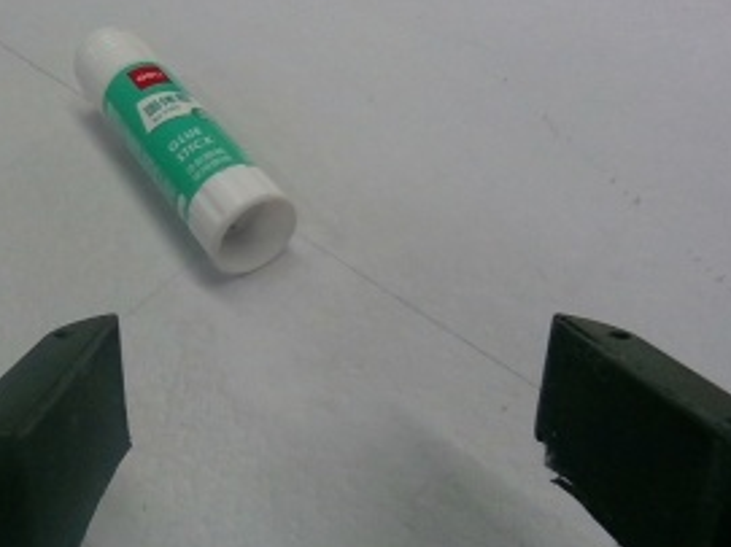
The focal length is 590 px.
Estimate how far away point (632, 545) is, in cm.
7.7
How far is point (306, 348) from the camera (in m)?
0.149
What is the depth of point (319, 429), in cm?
13.7
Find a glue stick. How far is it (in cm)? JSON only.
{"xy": [236, 208], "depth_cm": 14.3}
